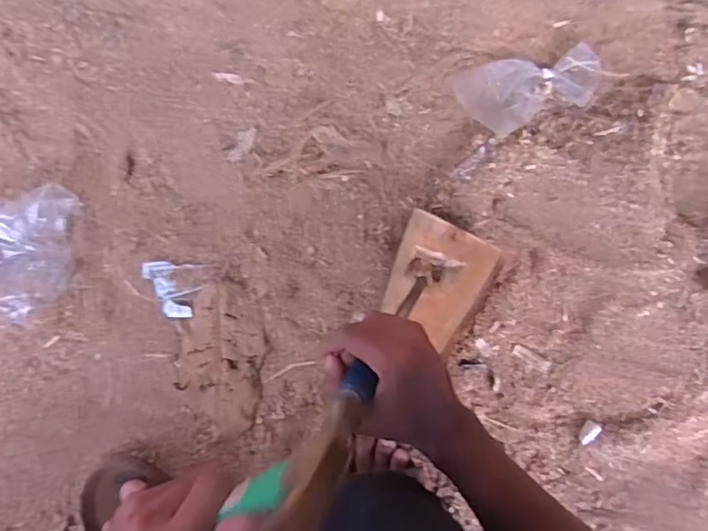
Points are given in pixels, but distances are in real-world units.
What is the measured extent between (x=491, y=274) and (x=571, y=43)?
12.37 inches

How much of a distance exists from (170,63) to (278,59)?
0.121m

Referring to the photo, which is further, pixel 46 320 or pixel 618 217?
pixel 618 217

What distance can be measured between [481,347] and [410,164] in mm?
218

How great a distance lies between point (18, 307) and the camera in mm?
539

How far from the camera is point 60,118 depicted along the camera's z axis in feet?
1.931

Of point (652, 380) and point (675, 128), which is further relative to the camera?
point (675, 128)

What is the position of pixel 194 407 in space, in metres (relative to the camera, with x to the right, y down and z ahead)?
(-0.163, 0.144, 0.556)

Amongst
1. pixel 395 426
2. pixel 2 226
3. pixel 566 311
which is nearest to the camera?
pixel 395 426

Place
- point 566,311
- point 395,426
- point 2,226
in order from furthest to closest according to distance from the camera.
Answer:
point 566,311 → point 2,226 → point 395,426

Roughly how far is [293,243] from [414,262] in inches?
5.22

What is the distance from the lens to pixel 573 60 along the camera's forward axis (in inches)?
25.23

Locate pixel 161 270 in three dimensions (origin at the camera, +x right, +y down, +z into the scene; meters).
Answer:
(-0.203, 0.005, 0.574)

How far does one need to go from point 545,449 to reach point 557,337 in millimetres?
120

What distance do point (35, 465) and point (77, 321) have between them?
144mm

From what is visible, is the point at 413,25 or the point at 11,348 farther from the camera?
the point at 413,25

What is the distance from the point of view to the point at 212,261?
58.5 centimetres

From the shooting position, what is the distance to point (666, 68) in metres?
0.659

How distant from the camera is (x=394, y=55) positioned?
2.076ft

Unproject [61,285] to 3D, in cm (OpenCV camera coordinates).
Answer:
(-30.1, 2.0, 56.1)

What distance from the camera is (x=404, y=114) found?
62.8 centimetres

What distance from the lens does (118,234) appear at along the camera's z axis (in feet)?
1.914

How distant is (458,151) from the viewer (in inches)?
24.42
